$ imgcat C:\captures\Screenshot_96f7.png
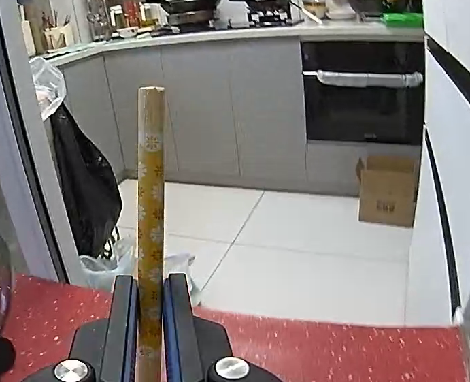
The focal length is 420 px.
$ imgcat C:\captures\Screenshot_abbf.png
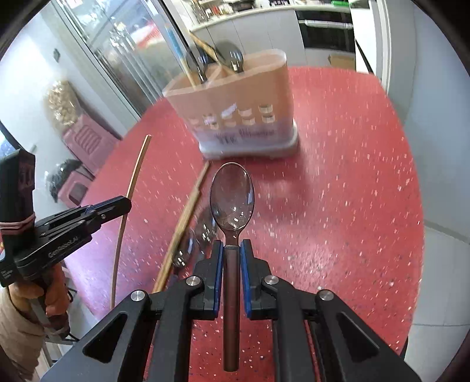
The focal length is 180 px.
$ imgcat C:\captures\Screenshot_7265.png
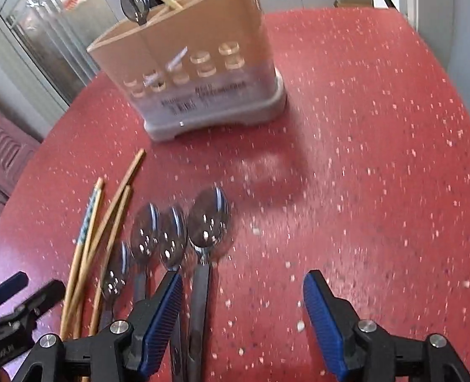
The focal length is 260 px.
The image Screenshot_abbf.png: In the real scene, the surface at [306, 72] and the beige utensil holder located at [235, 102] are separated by 0.4 metres, point to point.
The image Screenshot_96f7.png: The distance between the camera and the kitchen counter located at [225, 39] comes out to 1.8 metres.
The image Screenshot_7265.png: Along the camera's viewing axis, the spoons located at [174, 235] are 0.2 metres out.
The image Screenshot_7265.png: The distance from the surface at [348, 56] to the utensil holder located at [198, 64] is 0.2 metres.
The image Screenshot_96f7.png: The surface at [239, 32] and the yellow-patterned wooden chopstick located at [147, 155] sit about 1.8 metres from each other.
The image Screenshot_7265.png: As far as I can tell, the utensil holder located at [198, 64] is 0.2 metres from the camera.
